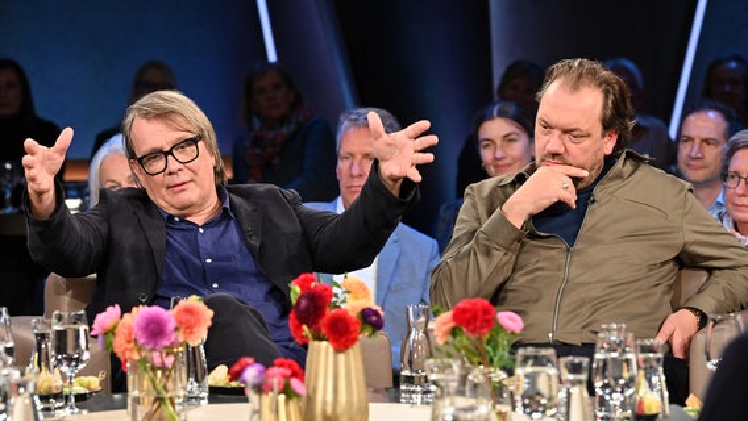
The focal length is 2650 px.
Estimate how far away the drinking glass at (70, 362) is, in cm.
542.2
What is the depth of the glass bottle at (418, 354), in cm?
556.2
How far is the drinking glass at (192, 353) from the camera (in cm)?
541.0
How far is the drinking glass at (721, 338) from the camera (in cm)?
564.1
